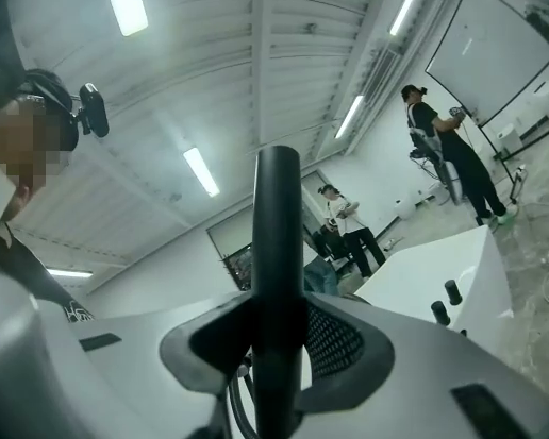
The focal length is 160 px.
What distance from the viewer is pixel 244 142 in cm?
238.1

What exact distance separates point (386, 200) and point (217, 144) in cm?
445.3

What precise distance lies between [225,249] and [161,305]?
1953mm

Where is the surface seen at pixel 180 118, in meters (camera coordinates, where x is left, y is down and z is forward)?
(1.048, -1.101, 1.455)

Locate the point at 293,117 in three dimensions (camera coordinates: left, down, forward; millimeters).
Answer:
(-306, -1740, 2439)

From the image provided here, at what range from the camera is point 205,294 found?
3.135 m

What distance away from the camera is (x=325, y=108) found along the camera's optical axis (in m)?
2.614

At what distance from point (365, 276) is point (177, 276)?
144.90 inches

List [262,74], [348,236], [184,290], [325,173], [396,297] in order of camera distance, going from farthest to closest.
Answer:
[325,173] > [184,290] > [348,236] > [262,74] > [396,297]

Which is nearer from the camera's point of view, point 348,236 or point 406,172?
point 348,236

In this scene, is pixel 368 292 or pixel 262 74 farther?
pixel 262 74

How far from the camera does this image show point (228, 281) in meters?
3.289

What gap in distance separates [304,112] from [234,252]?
3156 mm

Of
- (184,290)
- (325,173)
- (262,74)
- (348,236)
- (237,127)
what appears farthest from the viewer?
(325,173)

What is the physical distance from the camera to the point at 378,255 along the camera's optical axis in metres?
2.209

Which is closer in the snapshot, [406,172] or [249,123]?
[249,123]

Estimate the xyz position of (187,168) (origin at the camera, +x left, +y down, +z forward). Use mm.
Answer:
(1281, -742, 2156)

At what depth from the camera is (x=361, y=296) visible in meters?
0.902

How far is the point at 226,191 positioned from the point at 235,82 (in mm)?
2161

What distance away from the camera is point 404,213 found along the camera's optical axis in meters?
3.237

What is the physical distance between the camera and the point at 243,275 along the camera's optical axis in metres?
3.386

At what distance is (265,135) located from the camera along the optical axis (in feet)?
7.480

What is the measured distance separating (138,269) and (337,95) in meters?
5.545
